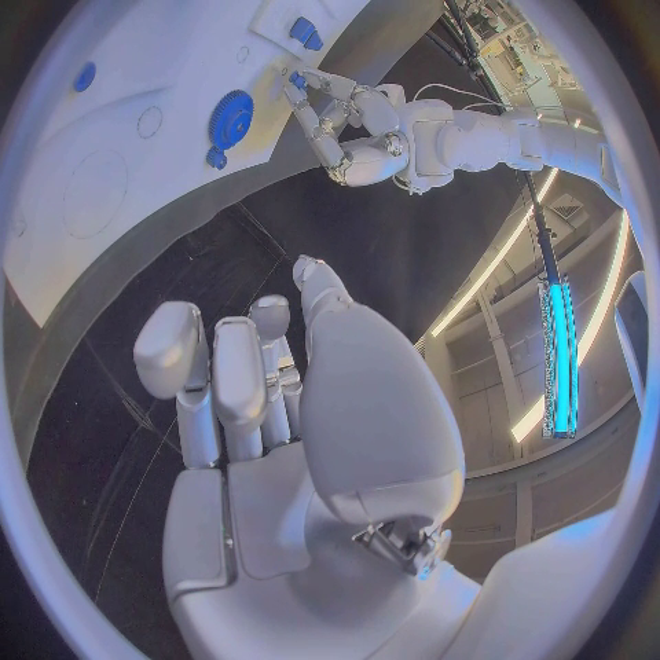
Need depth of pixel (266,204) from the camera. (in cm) 85
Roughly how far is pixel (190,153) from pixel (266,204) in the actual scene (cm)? 81
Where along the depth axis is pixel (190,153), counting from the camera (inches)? 5
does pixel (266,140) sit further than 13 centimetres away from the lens yes
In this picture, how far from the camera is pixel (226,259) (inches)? 29
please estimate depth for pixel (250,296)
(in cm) 78
